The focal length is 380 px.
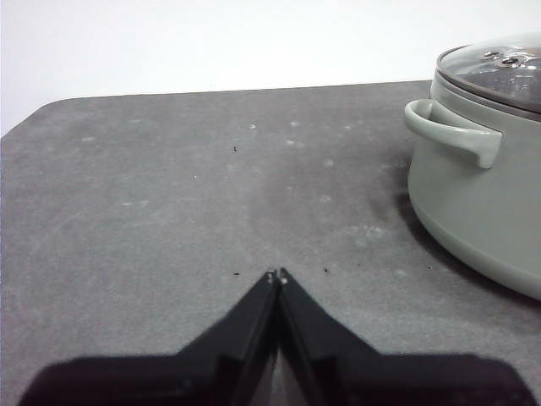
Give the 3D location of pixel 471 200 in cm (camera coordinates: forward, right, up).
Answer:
(26.5, 13.4, 0.2)

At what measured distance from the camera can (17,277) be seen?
1.020 ft

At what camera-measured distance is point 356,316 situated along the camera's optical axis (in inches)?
10.68

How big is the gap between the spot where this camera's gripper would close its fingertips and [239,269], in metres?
0.186

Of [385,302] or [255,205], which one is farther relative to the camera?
[255,205]

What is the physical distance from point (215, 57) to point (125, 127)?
0.230 metres

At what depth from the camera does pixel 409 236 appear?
0.346 meters

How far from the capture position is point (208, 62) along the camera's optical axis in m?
0.713

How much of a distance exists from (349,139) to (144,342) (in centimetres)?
37.5

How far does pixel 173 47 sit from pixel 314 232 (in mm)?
506

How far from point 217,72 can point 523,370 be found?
0.657 m

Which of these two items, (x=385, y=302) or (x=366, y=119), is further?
(x=366, y=119)

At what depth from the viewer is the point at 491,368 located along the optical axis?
0.054m

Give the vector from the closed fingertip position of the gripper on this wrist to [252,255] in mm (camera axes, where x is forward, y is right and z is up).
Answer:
(196, -21, -18)

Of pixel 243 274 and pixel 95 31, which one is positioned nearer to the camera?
pixel 243 274

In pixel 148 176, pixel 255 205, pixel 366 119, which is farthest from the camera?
pixel 366 119

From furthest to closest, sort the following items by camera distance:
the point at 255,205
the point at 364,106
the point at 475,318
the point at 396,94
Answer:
the point at 396,94, the point at 364,106, the point at 255,205, the point at 475,318

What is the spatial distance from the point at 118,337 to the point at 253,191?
0.206 m

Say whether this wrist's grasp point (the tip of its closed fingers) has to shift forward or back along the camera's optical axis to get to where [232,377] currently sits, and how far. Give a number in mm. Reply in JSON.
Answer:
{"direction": "back", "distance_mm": 69}

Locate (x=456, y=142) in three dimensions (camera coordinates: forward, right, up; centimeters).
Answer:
(24.1, 11.3, 3.8)

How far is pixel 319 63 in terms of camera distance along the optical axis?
74.3 centimetres

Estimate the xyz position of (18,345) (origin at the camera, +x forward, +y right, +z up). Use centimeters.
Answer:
(25.6, -17.2, -9.5)

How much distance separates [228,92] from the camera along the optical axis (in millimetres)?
725

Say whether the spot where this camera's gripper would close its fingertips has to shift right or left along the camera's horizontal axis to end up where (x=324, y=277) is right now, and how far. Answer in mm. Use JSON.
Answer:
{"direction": "right", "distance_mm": 38}

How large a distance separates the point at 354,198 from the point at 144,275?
0.219m

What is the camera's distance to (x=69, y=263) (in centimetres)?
32.4

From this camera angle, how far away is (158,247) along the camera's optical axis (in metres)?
0.340
